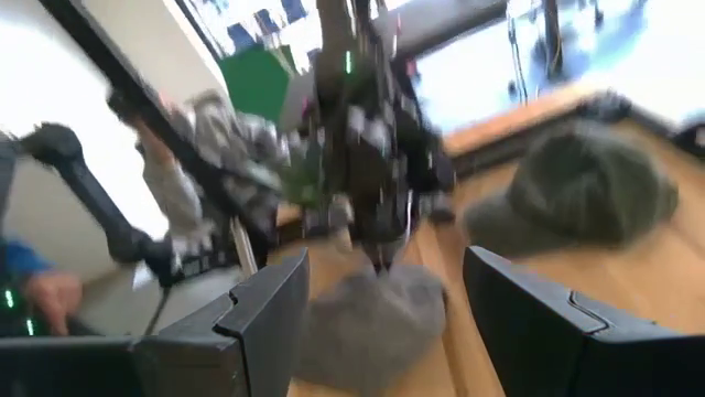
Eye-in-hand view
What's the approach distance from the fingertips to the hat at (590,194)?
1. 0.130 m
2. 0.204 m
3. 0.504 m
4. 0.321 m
4
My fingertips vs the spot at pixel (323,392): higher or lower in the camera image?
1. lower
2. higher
2
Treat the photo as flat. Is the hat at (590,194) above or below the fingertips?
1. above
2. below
1
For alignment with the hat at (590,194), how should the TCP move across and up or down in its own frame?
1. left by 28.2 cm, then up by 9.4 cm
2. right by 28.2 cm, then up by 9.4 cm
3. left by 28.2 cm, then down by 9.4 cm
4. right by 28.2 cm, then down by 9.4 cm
4
